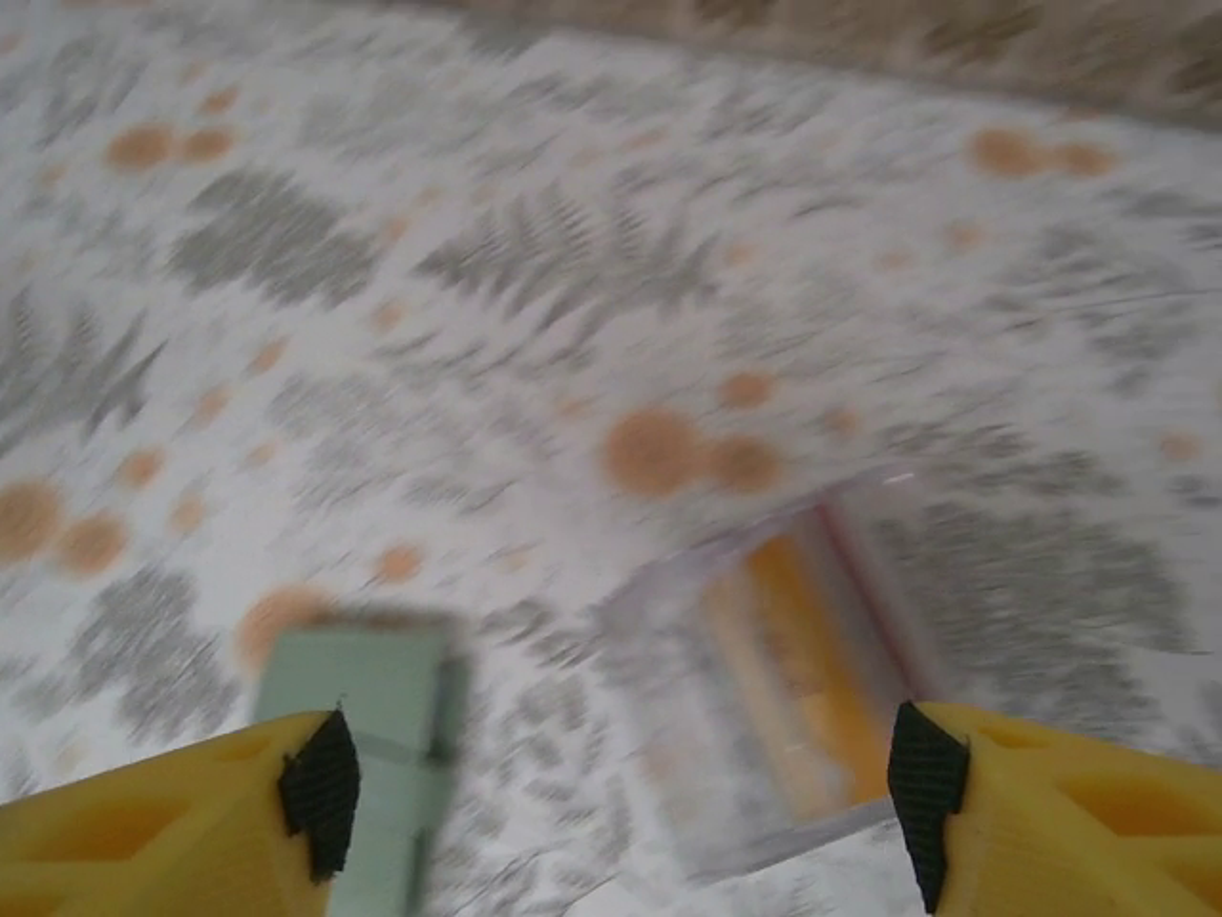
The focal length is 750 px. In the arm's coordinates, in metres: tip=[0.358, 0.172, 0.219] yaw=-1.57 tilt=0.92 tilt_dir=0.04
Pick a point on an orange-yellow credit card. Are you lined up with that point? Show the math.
Orange-yellow credit card: at (793, 660)
Spot straight below the gripper: (650, 812)
Offset right in the image ≈ 0.049 m
Offset up in the image ≈ 0.042 m
Image right, in the arm's axes = (cos(yaw), sin(yaw)) = (cos(-1.57), sin(-1.57)) = (0.001, -1.000)
Image up, in the arm's axes = (-sin(yaw), cos(yaw)) = (1.000, 0.001)
Move = offset right × image right + offset up × image up = 0.049 × (0.001, -1.000) + 0.042 × (1.000, 0.001) = (0.042, -0.049) m
New position = tip + move = (0.358, 0.172) + (0.042, -0.049) = (0.400, 0.123) m
Distance to move = √(0.042² + (-0.049)²) = 0.065 m
Lined up (within 0.02 m)? 0.065 ≥ 0.02, so no
